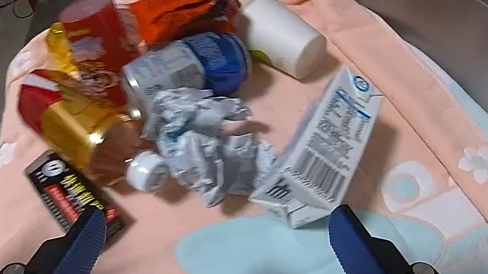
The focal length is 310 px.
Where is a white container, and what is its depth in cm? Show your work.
Pixel: (279, 33)
Opposite edges: (240, 9), (316, 66)
Size in pixels = sqrt((316 - 240)**2 + (66 - 9)**2) = 95 px
True size ~ 9.8 cm
Depth = focal length * true size / size in pixels = 310 * 9.8 / 95 = 32.0 cm
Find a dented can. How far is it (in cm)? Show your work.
Pixel: (184, 70)
Opposite edges: (124, 88), (248, 54)
Size in pixels = sqrt((248 - 124)**2 + (88 - 54)**2) = 129 px
True size ~ 11.5 cm
Depth = focal length * true size / size in pixels = 310 * 11.5 / 129 = 27.6 cm
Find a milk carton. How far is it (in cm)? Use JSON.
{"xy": [332, 149], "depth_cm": 17.8}
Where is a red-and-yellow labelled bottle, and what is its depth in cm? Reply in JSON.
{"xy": [79, 130], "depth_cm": 22.6}
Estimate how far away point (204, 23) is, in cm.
27.8
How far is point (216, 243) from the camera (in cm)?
21.6
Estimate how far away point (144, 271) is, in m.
0.208
